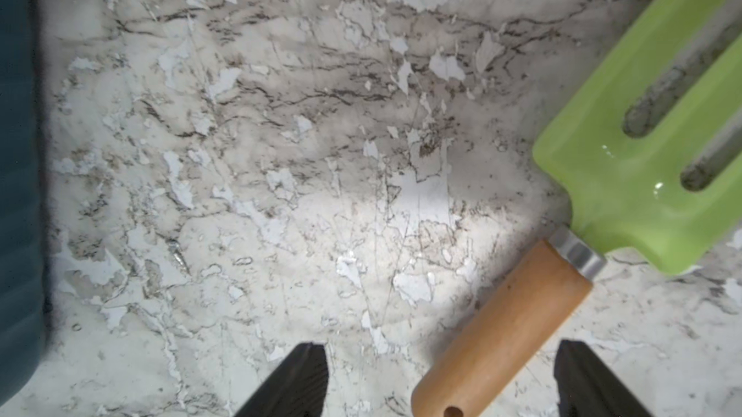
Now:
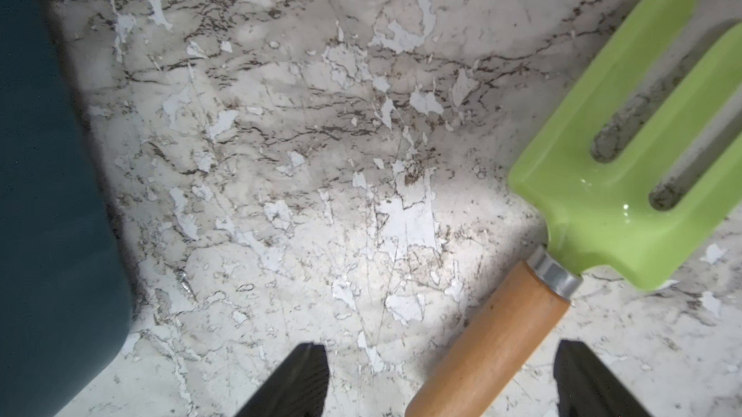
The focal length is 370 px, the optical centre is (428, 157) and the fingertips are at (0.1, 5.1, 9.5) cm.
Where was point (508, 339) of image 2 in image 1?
[527, 321]
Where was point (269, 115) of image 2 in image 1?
[275, 75]
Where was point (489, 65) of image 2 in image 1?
[517, 28]
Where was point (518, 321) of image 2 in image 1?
[538, 302]
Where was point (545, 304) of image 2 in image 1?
[568, 285]
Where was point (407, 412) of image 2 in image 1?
[413, 396]
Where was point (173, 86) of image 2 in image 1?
[170, 39]
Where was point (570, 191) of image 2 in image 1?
[597, 168]
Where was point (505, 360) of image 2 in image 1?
[522, 342]
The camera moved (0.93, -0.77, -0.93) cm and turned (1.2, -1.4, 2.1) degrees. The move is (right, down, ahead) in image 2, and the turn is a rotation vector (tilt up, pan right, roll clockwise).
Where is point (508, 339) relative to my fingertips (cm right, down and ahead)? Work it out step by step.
Match in image 1: (527, 321)
Lens distortion: small
Without the rotation = (527, 321) rotated by (-1.2, 1.4, -2.1) degrees = (544, 328)
Parallax in x = 544 - 508 = 36 px
Pixels from centre = 544 - 428 = 116 px
Depth = (focal length · move right - pixels from centre · move ahead) / parallax = (370 · 0.93 - 116 · (-0.93)) / 36 = (344.1 - (-107.88)) / 36 = 451.98 / 36 = 12.6 cm
Right of the camera ≈ 2.7 cm
Down from the camera ≈ 5.8 cm
Offset = (right, down, depth) - fingertips = (2.7, 5.8, 12.6) - (0.1, 5.1, 9.5) = (2.6, 0.7, 3.1) cm
Between the fingers? no
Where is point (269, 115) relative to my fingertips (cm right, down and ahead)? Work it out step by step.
Match in image 1: (275, 75)
Lens distortion: small, but non-square pixels can throw off triangulation
Depth ≈ 14.6 cm
Right of the camera ≈ -6.3 cm
Down from the camera ≈ -1.5 cm
Offset = (right, down, depth) - fingertips = (-6.3, -1.5, 14.6) - (0.1, 5.1, 9.5) = (-6.4, -6.6, 5.1) cm
Between the fingers? no
